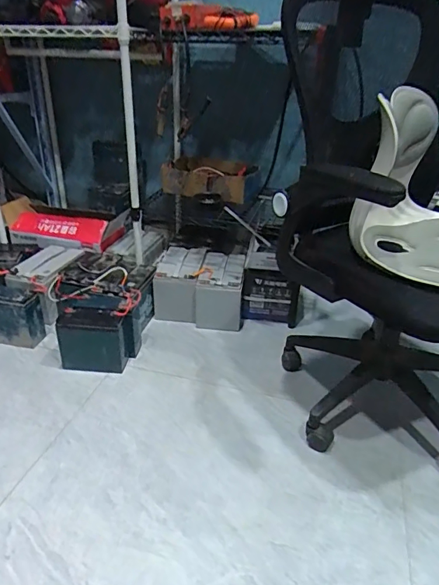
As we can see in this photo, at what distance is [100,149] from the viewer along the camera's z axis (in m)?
1.80

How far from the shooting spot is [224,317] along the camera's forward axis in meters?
1.48

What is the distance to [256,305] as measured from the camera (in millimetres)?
1548

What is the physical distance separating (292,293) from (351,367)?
37.1 cm

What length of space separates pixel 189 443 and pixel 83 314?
0.50m

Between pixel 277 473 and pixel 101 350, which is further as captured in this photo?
pixel 101 350

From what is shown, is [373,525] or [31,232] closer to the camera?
[373,525]

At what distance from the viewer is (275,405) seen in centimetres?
120.2

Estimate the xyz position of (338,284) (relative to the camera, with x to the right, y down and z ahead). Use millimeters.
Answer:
(250, -17, 930)

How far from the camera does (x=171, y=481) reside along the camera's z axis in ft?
3.25

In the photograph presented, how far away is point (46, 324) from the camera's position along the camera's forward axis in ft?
4.74

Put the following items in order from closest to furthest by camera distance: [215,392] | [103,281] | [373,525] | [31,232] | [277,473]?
[373,525], [277,473], [215,392], [103,281], [31,232]

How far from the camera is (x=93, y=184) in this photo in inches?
75.70

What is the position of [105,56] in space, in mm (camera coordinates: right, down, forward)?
(-373, -771, 1445)

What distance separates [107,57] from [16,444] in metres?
1.20

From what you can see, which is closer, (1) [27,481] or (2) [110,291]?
(1) [27,481]

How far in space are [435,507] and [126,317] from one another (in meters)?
0.90

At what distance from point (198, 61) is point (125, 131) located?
42.0cm

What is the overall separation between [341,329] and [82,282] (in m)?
0.92

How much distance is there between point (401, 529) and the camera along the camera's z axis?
878mm

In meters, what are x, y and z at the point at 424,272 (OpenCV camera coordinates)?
(0.411, -0.039, 0.883)

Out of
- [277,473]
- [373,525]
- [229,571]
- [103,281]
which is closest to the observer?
[229,571]

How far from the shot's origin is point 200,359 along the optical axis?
1.42 m
